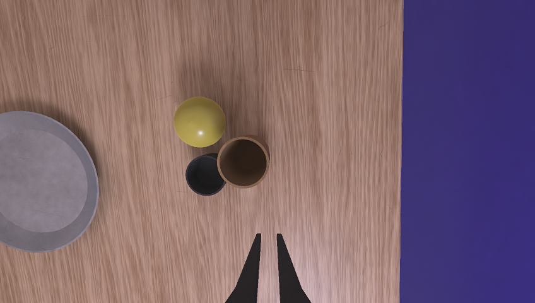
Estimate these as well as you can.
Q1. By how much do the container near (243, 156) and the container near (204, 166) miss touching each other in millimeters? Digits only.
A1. 4

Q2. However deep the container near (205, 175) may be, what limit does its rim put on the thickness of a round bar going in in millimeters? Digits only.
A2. 32

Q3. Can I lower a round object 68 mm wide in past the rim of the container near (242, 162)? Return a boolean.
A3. False

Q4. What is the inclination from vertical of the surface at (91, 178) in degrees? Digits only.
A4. 63

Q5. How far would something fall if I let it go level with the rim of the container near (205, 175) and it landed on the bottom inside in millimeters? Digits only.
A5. 21

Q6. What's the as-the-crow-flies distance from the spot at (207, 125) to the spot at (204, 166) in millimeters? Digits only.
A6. 52

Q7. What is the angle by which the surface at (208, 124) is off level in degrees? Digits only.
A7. 35

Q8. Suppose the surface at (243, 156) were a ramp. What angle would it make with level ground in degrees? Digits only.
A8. 0

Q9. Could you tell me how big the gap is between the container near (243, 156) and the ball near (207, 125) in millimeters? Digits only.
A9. 11

